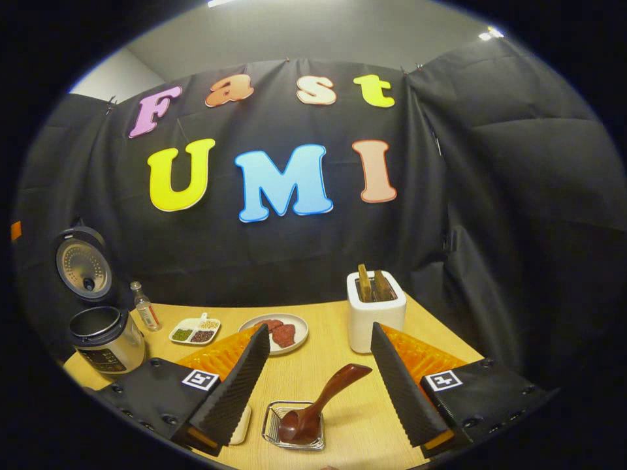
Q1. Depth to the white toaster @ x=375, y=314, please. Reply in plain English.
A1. 37.5 cm.

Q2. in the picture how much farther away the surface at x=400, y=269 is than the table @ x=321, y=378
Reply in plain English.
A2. Approximately 52.7 cm.

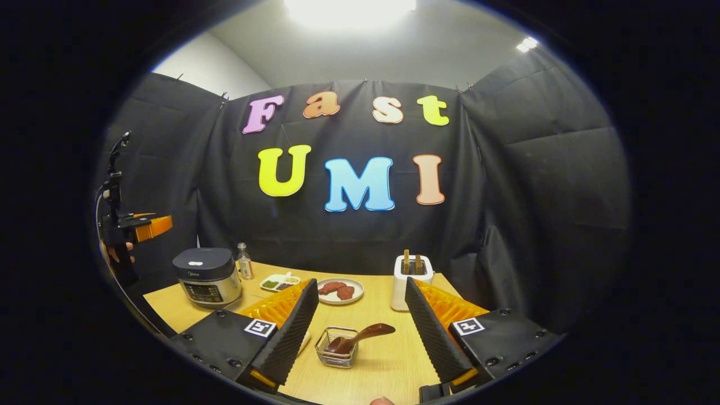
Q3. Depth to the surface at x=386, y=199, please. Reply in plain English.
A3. 93.0 cm.

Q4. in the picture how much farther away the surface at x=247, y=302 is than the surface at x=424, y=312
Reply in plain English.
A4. Approximately 37.5 cm.

